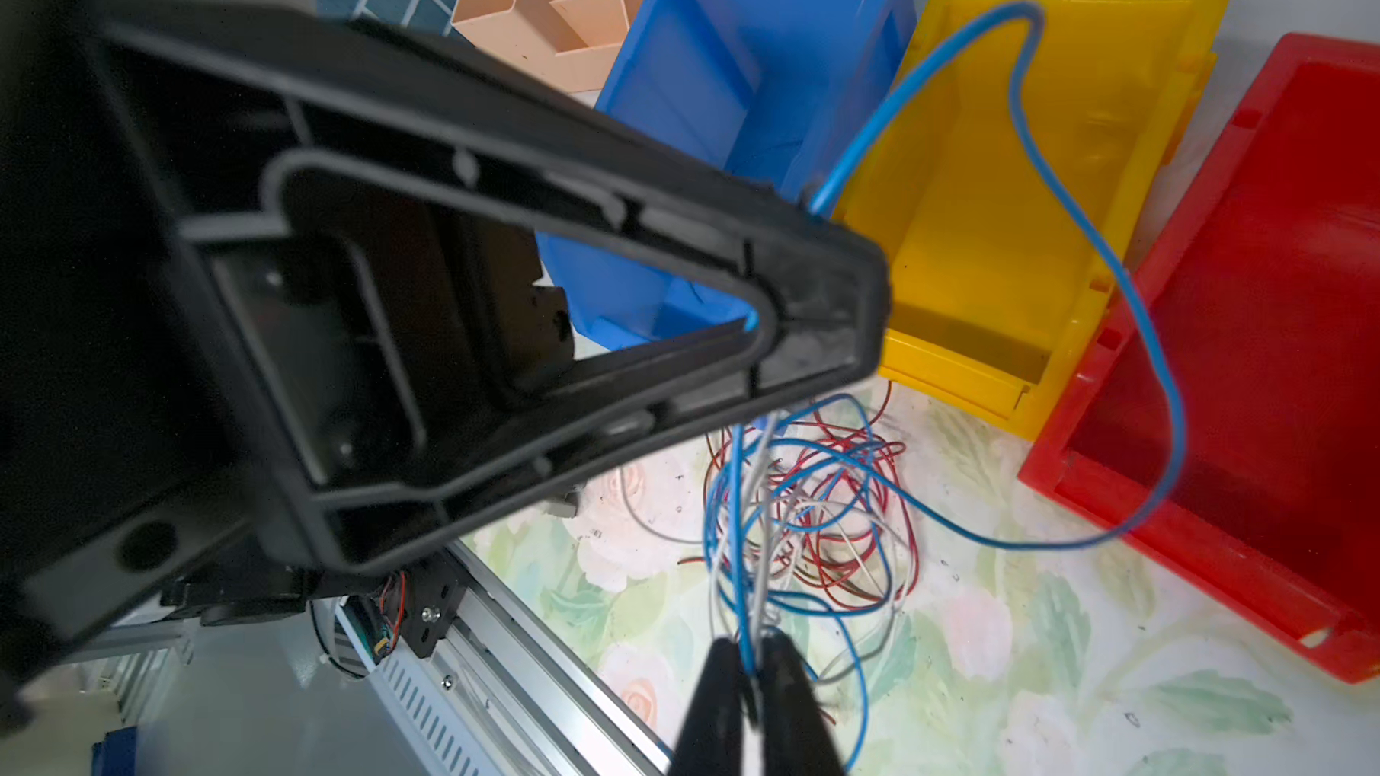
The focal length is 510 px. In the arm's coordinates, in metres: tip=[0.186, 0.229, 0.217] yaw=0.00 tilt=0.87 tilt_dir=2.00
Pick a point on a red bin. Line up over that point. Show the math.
Red bin: pixel (1305, 285)
Spot straight below the gripper: (913, 581)
Error right in the image ≈ 0.180 m
Error up in the image ≈ 0.124 m
Image right, in the arm's axes = (cos(yaw), sin(yaw)) = (cos(0.00), sin(0.00)) = (1.000, 0.000)
Image up, in the arm's axes = (-sin(yaw), cos(yaw)) = (0.000, 1.000)
Move = error right × image right + error up × image up = 0.180 × (1.000, 0.000) + 0.124 × (0.000, 1.000) = (0.180, 0.124) m
Target = tip + move = (0.186, 0.229) + (0.180, 0.124) = (0.366, 0.353) m
Length of the move = √(0.180² + 0.124²) = 0.219 m
Lined up before the move (within 0.02 m)? 0.219 ≥ 0.02, so no
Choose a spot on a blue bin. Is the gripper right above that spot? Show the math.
Blue bin: pixel (759, 46)
Spot straight below the gripper: (913, 581)
Error right in the image ≈ -0.068 m
Error up in the image ≈ 0.323 m
Image right, in the arm's axes = (cos(yaw), sin(yaw)) = (cos(0.00), sin(0.00)) = (1.000, 0.000)
Image up, in the arm's axes = (-sin(yaw), cos(yaw)) = (0.000, 1.000)
Move = error right × image right + error up × image up = -0.068 × (1.000, 0.000) + 0.323 × (0.000, 1.000) = (-0.068, 0.323) m
Target = tip + move = (0.186, 0.229) + (-0.068, 0.323) = (0.118, 0.552) m
Length of the move = √((-0.068)² + 0.323²) = 0.330 m
Lined up (within 0.02 m)? 0.330 ≥ 0.02, so no
